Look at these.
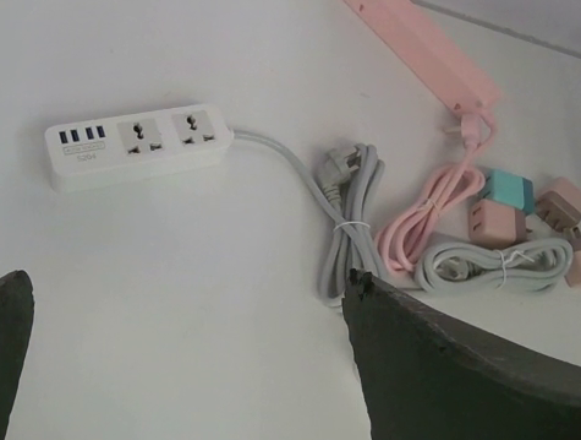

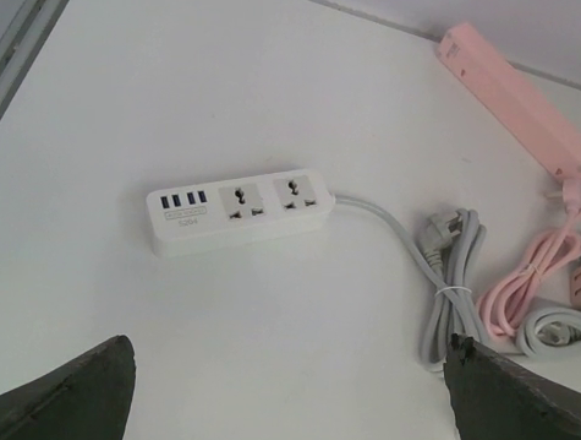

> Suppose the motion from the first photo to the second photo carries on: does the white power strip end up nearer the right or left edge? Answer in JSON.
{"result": "right"}
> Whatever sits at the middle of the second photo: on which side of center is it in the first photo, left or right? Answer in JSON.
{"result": "left"}
